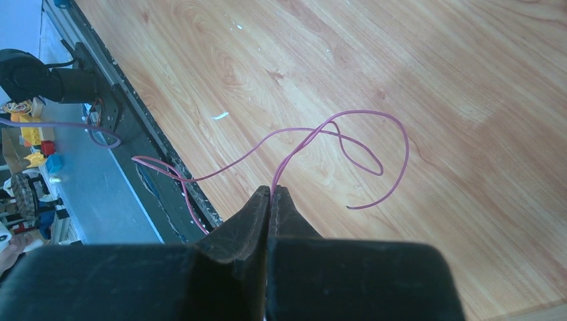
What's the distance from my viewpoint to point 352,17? approx. 23.9cm
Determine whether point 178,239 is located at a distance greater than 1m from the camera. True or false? false
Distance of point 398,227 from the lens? approx. 24.6cm
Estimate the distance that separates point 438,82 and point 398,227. approx. 12.2cm
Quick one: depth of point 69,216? approx. 80.5cm
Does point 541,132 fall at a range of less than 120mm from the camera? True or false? false
